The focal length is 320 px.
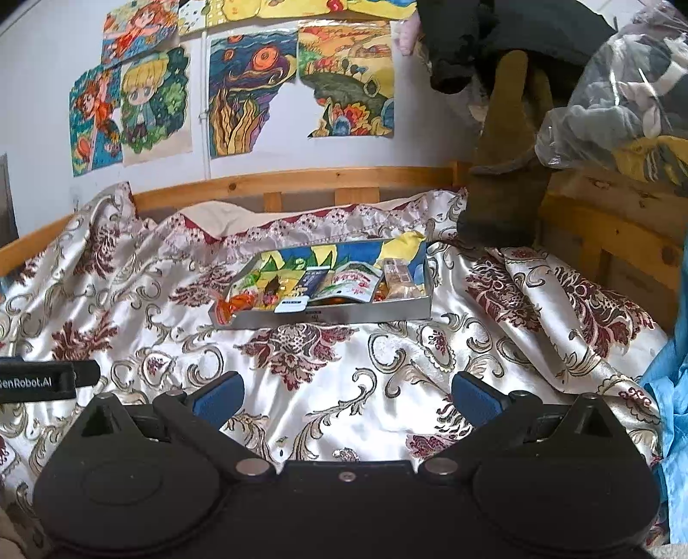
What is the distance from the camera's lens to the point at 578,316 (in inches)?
12.79

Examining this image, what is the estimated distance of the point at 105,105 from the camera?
68.0 centimetres

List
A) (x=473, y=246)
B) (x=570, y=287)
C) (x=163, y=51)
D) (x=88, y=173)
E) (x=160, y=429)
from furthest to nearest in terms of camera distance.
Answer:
(x=88, y=173) > (x=163, y=51) > (x=473, y=246) > (x=570, y=287) > (x=160, y=429)

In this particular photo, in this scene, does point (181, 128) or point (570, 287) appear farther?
point (181, 128)

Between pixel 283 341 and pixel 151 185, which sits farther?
pixel 151 185

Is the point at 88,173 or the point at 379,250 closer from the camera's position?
the point at 379,250

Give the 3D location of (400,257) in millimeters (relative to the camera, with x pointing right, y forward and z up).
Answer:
(104, 637, 79)

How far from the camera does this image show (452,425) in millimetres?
293

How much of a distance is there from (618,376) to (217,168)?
3.239ft

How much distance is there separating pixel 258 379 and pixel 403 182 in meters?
0.66

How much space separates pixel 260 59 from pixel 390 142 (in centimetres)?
45.2

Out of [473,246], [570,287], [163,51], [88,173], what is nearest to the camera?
[570,287]

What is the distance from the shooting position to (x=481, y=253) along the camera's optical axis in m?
0.54

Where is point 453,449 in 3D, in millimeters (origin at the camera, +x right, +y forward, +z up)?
(23, 61, -33)

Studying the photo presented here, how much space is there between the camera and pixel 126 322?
1.483 ft

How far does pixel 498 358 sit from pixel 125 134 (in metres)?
1.13

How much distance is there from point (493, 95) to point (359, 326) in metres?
0.44

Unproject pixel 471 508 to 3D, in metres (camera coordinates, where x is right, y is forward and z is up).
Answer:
(0.021, 0.043, -0.036)

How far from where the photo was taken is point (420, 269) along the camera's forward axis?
551mm

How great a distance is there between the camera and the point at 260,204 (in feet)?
2.72

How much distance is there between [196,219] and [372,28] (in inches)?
28.77

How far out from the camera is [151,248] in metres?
0.65

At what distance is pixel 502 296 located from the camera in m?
0.44
